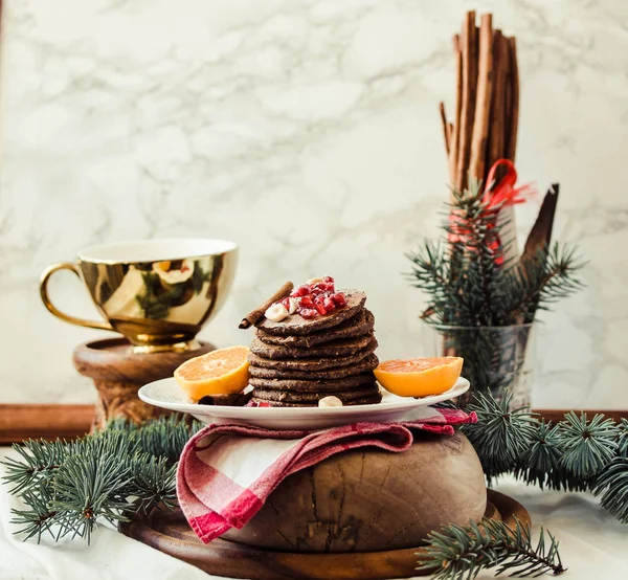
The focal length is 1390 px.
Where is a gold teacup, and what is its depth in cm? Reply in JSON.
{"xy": [153, 288], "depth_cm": 118.8}
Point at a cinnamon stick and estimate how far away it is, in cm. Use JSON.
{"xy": [468, 96], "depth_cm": 122.3}
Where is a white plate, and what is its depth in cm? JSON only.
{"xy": [293, 415], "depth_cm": 88.0}
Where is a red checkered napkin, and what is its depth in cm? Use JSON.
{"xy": [271, 458], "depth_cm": 87.5}
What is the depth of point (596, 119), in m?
1.332
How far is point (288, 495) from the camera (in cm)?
87.4
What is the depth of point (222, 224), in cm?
138.2
